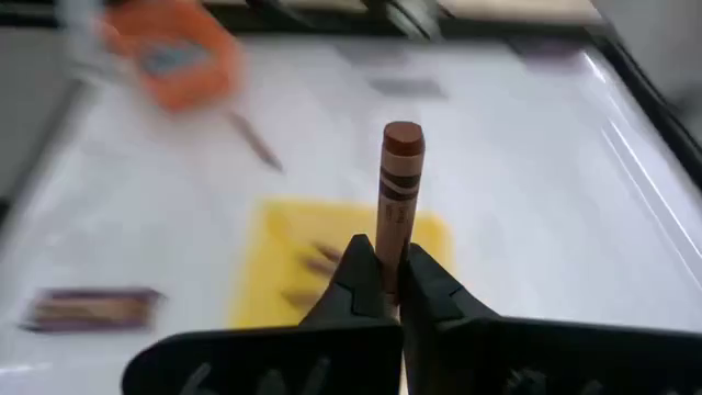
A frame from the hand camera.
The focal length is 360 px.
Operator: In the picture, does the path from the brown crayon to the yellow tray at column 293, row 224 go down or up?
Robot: down
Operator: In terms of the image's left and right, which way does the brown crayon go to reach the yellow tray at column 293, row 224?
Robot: left
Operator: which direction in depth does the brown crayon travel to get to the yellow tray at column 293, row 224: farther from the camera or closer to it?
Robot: farther
